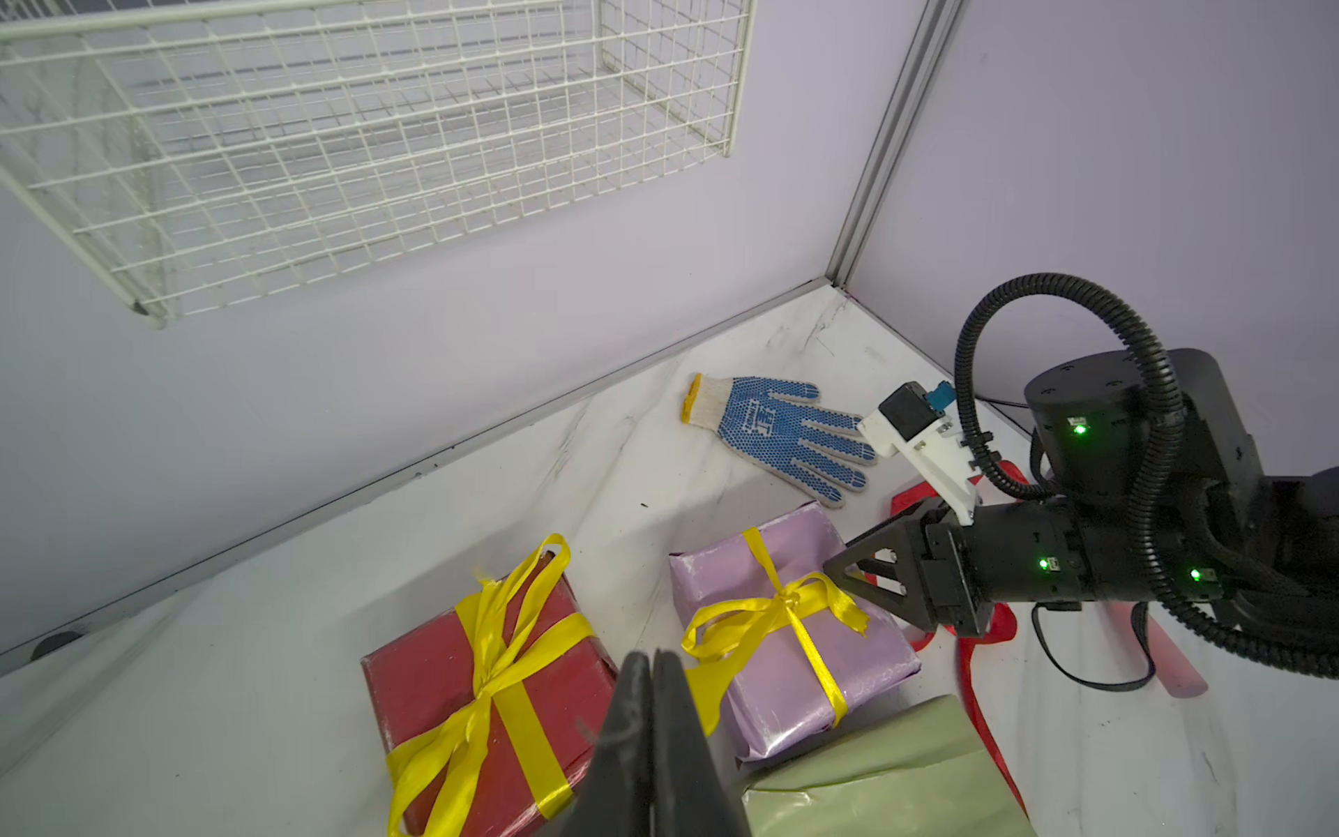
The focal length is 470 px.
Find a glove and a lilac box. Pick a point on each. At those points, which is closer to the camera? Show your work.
Glove: at (760, 413), depth ≈ 55.4 cm
Lilac box: at (778, 707), depth ≈ 31.0 cm
Depths: 31.0 < 55.4
Answer: lilac box
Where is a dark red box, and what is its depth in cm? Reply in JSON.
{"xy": [420, 672], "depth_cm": 31.0}
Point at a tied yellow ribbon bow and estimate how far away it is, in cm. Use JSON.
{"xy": [741, 620], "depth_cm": 34.0}
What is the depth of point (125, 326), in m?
0.30
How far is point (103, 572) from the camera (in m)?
0.39
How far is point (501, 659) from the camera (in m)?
0.31
